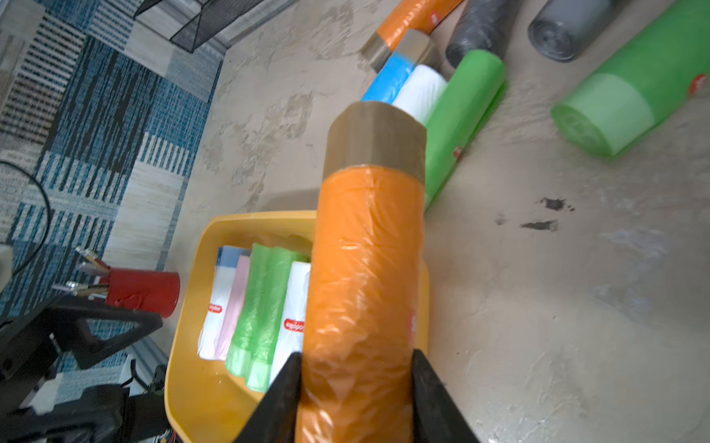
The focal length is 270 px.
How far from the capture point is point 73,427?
0.344 m

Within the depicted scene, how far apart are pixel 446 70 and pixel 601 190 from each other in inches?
7.29

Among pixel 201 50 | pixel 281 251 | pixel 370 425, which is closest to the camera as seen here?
pixel 370 425

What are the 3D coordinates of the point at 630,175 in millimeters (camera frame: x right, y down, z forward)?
(193, -30, 185)

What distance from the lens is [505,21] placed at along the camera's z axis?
0.775 ft

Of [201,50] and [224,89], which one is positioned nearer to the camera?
[224,89]

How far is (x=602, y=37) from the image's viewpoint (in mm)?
214

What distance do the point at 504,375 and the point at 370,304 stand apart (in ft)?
0.583

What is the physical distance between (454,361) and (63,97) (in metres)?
0.849

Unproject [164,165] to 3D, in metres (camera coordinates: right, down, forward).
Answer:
(-0.508, -0.139, 0.707)

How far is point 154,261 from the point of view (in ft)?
2.324

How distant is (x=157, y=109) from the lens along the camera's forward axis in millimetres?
682

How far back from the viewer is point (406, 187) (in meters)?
0.100

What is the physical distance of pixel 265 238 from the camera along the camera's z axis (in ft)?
1.252

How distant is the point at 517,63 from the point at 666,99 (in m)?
0.118

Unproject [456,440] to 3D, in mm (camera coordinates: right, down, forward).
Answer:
(23, 46, 61)

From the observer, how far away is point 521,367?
0.650 ft

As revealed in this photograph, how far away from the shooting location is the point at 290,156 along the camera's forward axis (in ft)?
1.433

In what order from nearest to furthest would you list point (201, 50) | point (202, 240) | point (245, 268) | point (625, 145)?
1. point (625, 145)
2. point (245, 268)
3. point (202, 240)
4. point (201, 50)

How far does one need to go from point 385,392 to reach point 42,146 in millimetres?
817

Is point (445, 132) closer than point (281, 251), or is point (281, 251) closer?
point (445, 132)

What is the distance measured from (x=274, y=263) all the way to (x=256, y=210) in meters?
0.165

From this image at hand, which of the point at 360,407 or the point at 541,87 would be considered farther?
the point at 541,87
